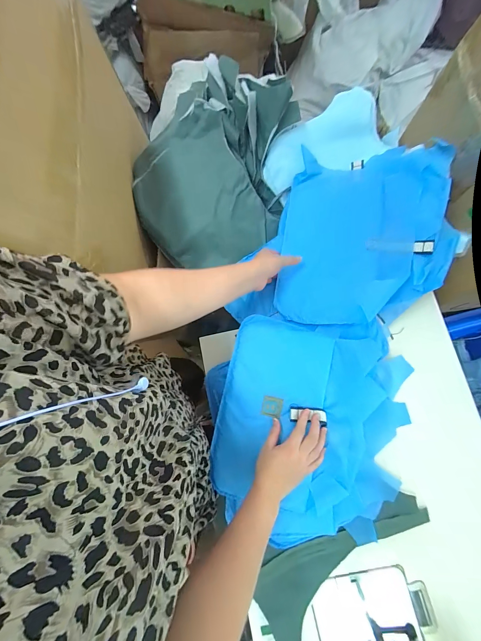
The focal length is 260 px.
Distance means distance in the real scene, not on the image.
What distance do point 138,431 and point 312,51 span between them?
65.72 inches

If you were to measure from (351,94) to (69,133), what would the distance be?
73.7cm

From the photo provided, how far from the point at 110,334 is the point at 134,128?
799 mm

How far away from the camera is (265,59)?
1.10 meters

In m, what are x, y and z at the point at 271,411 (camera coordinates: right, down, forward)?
(0.057, 0.168, 0.477)

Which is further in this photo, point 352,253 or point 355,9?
point 355,9

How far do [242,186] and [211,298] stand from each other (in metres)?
0.33

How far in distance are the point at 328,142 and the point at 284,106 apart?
0.14 metres

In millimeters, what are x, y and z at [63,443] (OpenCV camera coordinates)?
(-115, 79, 167)

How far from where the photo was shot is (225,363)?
1.821 feet

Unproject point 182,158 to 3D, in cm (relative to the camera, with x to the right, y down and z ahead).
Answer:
(-12.1, -34.0, 54.3)

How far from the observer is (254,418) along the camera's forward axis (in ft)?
1.57

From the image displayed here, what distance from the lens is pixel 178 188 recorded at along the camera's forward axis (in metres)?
0.54

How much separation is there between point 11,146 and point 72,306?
0.81 m

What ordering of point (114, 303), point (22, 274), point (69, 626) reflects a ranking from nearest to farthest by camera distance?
1. point (69, 626)
2. point (22, 274)
3. point (114, 303)

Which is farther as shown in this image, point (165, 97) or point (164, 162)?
point (165, 97)

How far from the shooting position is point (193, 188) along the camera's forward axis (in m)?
0.55

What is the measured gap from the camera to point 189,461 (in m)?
0.29

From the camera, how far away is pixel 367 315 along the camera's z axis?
491 mm

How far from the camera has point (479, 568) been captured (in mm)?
561

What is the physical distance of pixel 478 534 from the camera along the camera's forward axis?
1.921 ft

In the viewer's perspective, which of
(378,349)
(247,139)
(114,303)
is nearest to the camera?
(114,303)

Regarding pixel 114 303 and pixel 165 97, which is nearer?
pixel 114 303
